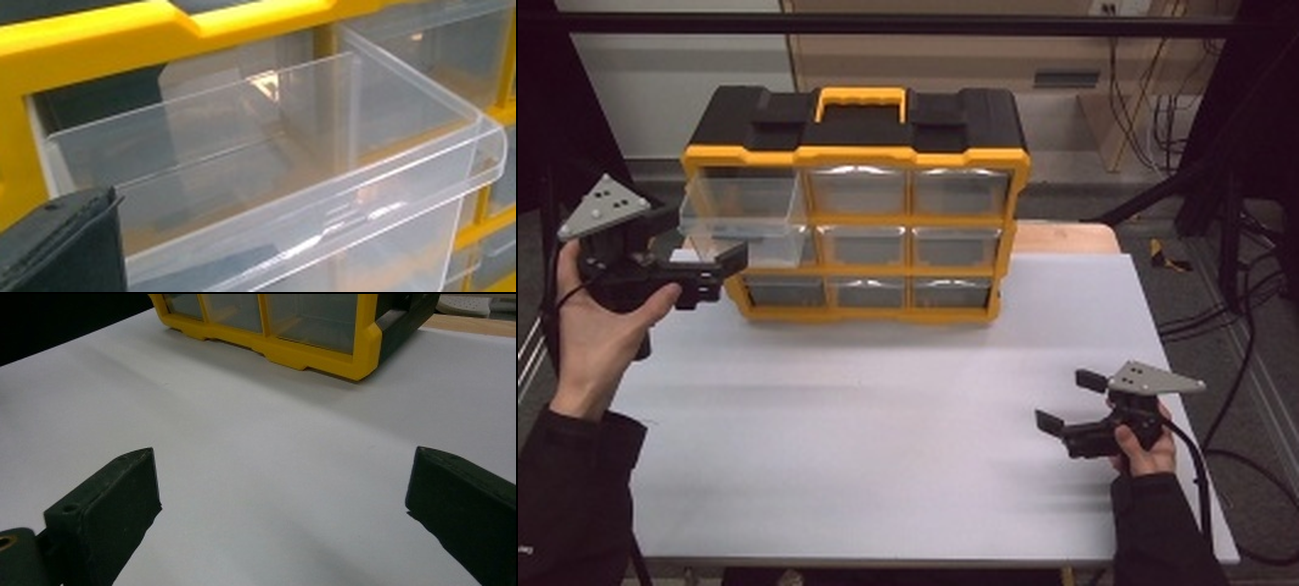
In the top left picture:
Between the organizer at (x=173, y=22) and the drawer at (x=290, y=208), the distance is 8.9 cm.
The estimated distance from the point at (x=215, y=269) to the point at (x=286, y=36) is 11.8 cm.
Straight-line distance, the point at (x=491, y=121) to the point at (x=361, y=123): 7.3 cm.
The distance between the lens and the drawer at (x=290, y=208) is 11.8 cm.
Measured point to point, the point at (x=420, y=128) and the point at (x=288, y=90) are 5.1 cm apart.
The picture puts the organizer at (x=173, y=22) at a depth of 17.8 cm.
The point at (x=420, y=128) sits 17.6 cm from the camera.
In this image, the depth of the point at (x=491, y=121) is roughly 14.1 cm.
